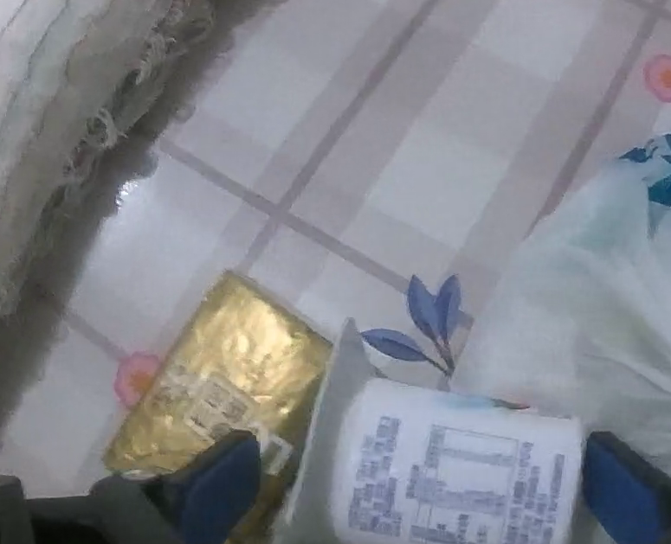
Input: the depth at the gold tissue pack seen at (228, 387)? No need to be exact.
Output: The depth is 19 cm.
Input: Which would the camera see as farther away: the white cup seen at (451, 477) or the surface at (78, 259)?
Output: The surface at (78, 259), I'd say.
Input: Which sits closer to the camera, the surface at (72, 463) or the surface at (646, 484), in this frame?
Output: I'd say the surface at (646, 484).
